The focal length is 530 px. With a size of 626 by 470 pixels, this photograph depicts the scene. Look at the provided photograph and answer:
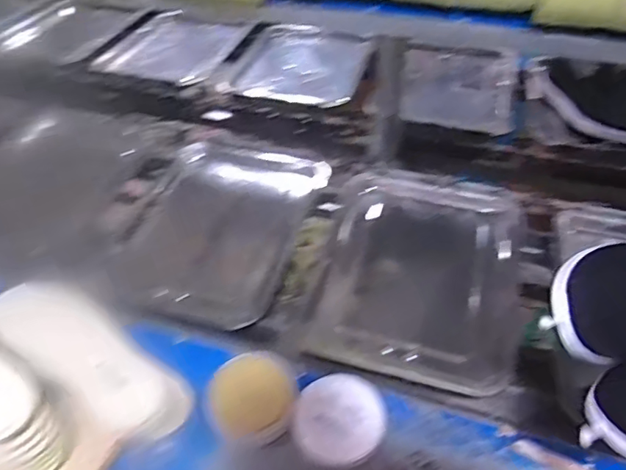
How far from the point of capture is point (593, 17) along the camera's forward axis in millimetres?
484

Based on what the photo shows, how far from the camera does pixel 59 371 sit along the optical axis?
1.876 ft

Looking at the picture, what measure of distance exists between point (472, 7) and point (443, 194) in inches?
13.72

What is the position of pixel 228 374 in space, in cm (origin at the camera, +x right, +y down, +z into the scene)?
(-9.7, 16.1, 61.7)

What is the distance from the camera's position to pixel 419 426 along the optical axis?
0.631 m

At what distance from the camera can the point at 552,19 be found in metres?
0.498

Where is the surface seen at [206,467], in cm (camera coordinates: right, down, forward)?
(-11.7, 25.6, 58.7)

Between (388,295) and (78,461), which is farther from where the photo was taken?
(388,295)

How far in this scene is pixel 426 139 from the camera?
3.307 feet

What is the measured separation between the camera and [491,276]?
2.437 ft

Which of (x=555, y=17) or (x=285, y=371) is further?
(x=285, y=371)

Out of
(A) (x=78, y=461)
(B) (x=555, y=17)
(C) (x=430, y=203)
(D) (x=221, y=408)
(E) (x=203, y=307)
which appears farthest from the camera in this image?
(C) (x=430, y=203)

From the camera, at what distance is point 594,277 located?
55.3 cm

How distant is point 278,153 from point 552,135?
56.9cm

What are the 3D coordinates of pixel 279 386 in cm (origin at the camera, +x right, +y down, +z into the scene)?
(-3.9, 17.6, 61.8)

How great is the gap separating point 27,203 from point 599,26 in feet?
2.782

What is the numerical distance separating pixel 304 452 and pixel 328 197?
40.1 centimetres

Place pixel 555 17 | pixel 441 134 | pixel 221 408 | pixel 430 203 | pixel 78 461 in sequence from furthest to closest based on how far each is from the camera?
pixel 441 134
pixel 430 203
pixel 221 408
pixel 78 461
pixel 555 17

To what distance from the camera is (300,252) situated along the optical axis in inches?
34.53

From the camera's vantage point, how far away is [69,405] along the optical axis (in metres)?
0.563

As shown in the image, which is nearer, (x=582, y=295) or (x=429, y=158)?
(x=582, y=295)

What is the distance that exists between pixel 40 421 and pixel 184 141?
1.873 ft

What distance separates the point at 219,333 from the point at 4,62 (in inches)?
35.07
